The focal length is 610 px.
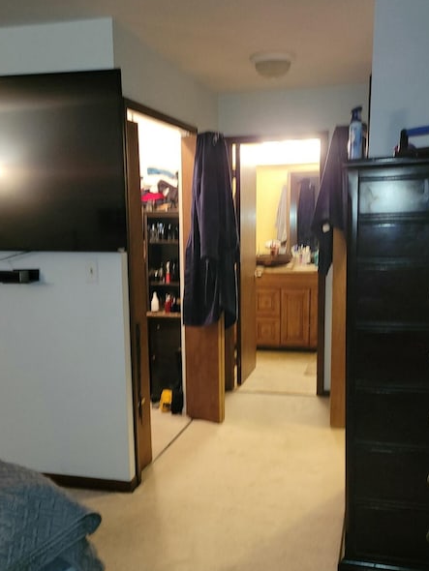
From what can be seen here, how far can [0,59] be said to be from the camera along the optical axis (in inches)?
123

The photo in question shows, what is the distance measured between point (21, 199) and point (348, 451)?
2.01 metres

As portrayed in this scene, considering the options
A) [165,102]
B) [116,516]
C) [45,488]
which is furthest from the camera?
[165,102]

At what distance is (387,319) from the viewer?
2.36 m

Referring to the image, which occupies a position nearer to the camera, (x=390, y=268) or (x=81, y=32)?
(x=390, y=268)

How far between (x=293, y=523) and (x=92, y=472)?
113 cm

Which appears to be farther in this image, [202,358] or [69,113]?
[202,358]

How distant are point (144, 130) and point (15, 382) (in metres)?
2.53

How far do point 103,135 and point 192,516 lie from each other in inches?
76.6

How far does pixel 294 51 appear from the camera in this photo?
141 inches

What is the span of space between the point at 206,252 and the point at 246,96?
1438 millimetres

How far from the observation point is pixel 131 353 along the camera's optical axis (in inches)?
128

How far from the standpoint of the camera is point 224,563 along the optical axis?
2.59m

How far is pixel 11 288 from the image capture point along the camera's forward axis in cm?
327

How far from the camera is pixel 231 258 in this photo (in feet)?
13.8

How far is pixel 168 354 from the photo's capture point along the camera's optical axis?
4.81 m

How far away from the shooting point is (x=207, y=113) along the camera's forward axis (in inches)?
178

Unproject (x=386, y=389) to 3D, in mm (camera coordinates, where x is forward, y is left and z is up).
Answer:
(2395, -675, -409)

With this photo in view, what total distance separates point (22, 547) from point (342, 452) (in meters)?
2.67

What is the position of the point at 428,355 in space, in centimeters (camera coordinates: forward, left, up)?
(234, -81, -27)

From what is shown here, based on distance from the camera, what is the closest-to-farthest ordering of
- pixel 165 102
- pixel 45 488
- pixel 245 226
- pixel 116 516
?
pixel 45 488 < pixel 116 516 < pixel 165 102 < pixel 245 226

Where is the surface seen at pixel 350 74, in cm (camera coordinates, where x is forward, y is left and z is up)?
(421, -90, 140)

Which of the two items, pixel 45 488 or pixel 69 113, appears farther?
pixel 69 113
